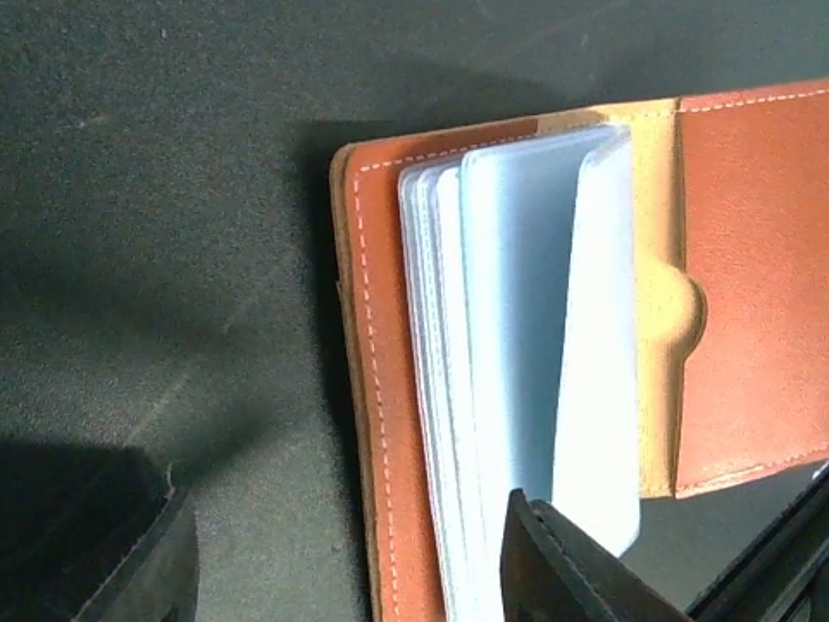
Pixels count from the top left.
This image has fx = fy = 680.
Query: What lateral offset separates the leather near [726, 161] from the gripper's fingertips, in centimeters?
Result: right: 8.3
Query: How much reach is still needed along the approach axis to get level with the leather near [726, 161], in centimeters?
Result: 7.8
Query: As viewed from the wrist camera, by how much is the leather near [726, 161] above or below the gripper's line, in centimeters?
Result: up: 3.4
